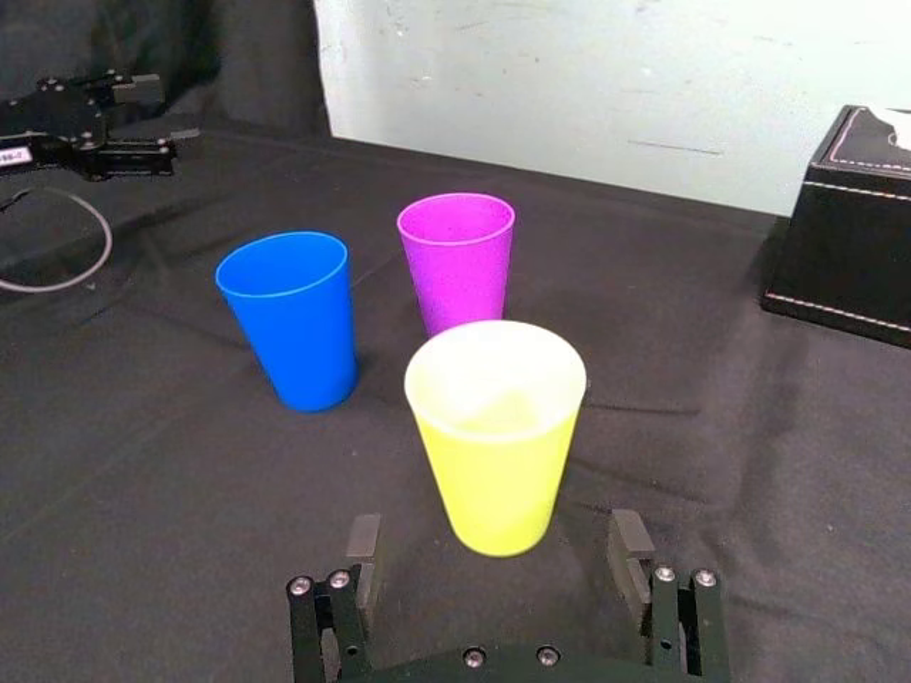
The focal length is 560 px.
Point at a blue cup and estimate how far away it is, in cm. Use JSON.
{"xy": [289, 340], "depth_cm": 27.1}
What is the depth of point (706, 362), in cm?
32.2
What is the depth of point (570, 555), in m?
0.23
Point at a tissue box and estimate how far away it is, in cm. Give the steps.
Pixel: (843, 269)
Opposite edges: (834, 326), (888, 125)
Apparent span = √((888 - 834)² + (326 - 125)²) = 208 px
Actual span ≈ 12.3 cm
Distance from the camera = focal length × actual span / apparent span = 560 × 12.3 / 208 = 33.1 cm
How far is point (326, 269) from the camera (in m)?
0.30
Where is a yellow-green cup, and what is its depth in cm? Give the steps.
Pixel: (494, 387)
Opposite edges: (455, 531), (510, 322)
Apparent span = √((510 - 455)² + (531 - 322)²) = 216 px
Actual span ≈ 9.0 cm
Distance from the camera = focal length × actual span / apparent span = 560 × 9.0 / 216 = 23.3 cm
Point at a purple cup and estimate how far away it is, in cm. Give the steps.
Pixel: (470, 283)
Opposite edges: (411, 271), (510, 245)
Apparent span = √((510 - 411)² + (271 - 245)²) = 102 px
Actual span ≈ 5.5 cm
Distance from the camera = focal length × actual span / apparent span = 560 × 5.5 / 102 = 30.2 cm
